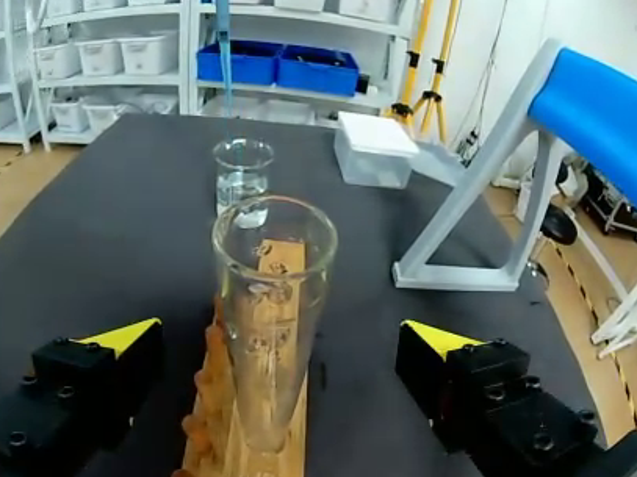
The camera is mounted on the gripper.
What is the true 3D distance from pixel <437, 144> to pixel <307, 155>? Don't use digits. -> Twenty-five centimetres
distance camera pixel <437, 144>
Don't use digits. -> Fifty-eight centimetres
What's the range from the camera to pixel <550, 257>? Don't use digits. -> One hundred seventy-nine centimetres
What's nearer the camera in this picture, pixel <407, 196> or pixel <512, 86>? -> Pixel <407, 196>
